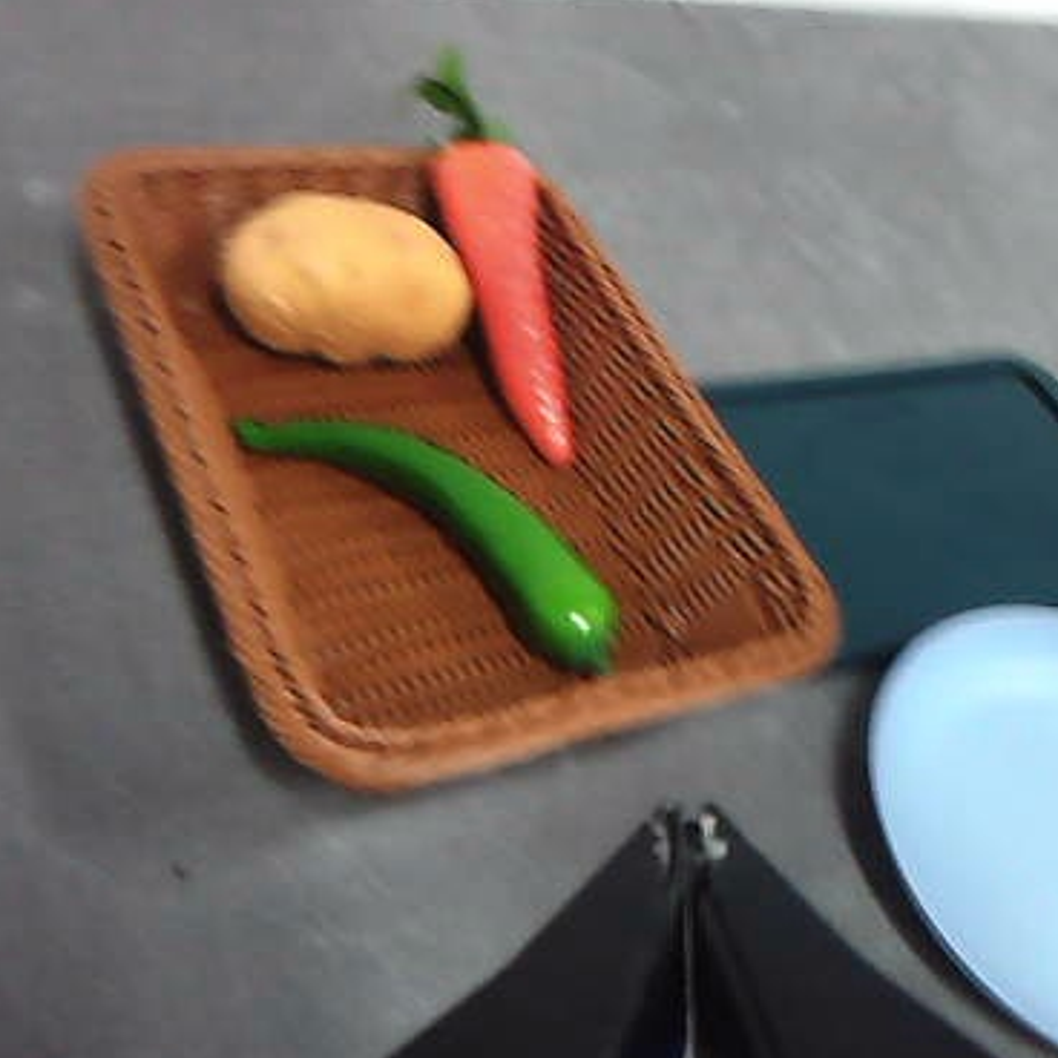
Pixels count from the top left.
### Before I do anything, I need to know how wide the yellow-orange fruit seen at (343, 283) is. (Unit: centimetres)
I'd estimate 6.2 cm.

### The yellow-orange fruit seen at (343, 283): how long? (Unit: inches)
It's 3.6 in long.

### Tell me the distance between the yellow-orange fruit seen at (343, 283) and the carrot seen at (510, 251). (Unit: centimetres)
7.1 cm

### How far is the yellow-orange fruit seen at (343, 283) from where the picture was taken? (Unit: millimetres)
480 mm.

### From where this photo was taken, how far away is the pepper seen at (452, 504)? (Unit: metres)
It's 0.460 m away.

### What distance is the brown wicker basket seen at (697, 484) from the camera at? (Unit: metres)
Approximately 0.481 m.

